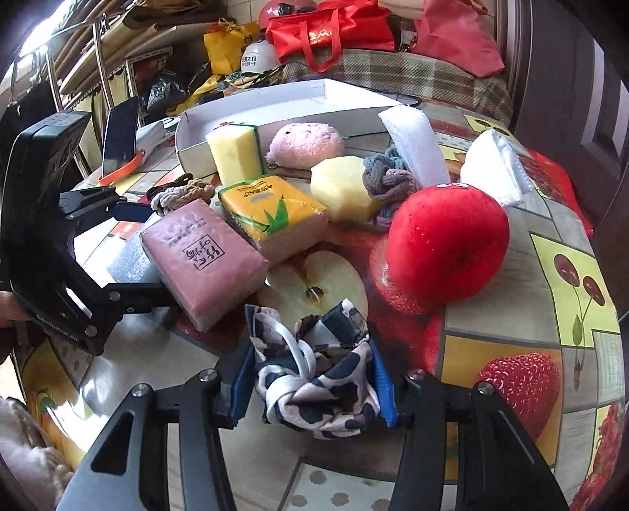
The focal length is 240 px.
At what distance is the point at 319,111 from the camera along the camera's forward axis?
0.35 meters

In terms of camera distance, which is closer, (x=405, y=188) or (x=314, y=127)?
(x=405, y=188)

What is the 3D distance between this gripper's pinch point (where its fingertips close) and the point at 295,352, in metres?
0.04

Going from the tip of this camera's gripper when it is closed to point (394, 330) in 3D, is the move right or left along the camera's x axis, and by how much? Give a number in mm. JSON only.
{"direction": "right", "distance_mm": 44}

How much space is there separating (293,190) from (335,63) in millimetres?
700

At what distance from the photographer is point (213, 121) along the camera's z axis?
37.6 cm

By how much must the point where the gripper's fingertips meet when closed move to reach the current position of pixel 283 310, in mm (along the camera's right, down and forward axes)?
(-18, -11, 6)

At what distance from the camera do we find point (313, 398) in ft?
0.24

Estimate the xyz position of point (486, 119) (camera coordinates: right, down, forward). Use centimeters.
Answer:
(41.1, -34.6, 38.1)

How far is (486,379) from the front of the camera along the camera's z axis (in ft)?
0.32

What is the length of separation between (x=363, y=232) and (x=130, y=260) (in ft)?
0.64

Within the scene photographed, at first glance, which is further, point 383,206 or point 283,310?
point 383,206

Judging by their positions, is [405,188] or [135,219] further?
[135,219]

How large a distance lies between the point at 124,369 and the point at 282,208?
14.9 centimetres

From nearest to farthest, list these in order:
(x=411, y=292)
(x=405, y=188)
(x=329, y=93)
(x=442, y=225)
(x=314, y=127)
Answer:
1. (x=442, y=225)
2. (x=411, y=292)
3. (x=405, y=188)
4. (x=314, y=127)
5. (x=329, y=93)

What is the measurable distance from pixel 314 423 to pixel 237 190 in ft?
0.50

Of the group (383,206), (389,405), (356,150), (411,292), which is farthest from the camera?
(356,150)

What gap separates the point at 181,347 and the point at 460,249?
6.19 inches

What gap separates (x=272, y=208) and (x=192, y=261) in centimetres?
5.8

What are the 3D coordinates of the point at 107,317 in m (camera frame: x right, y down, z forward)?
(-0.113, 0.029, 0.095)

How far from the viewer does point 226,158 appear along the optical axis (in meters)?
0.19

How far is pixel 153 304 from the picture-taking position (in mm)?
123

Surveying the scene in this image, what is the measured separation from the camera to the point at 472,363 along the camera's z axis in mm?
104

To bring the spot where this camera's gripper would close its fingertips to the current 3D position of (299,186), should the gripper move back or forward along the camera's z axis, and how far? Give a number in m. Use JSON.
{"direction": "forward", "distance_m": 0.083}

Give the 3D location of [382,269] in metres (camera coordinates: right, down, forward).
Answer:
(0.045, 0.003, 0.149)

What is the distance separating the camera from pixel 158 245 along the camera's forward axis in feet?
0.38

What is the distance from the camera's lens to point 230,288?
115 millimetres
